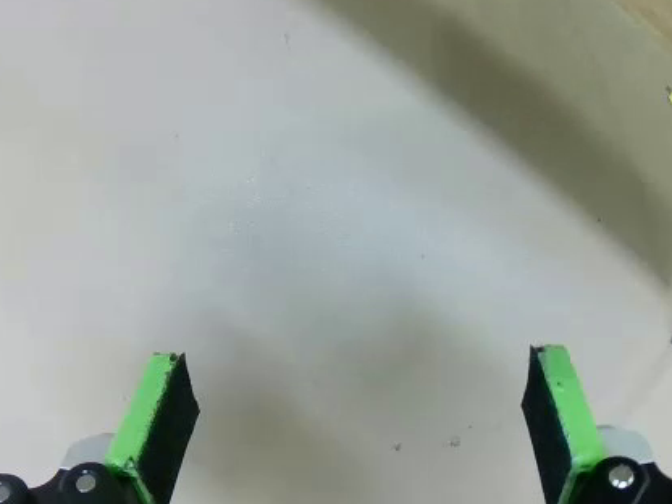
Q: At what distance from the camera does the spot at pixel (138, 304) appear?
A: 237 mm
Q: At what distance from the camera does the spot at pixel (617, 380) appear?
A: 258 mm
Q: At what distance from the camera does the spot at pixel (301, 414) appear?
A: 244 mm
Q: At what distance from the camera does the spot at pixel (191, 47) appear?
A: 239 mm
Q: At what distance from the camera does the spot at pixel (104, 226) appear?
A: 235 mm
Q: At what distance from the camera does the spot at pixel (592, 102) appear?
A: 257 mm
